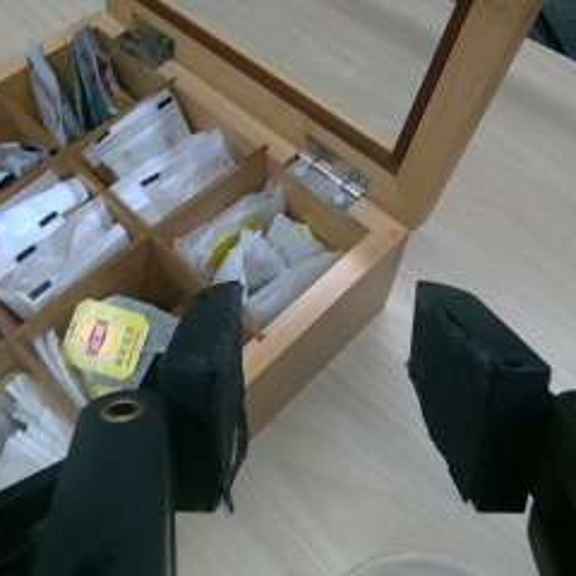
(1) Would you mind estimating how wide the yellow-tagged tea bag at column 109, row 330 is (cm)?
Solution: 3.1 centimeters
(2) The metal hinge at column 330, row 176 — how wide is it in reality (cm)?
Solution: 2.1 centimeters
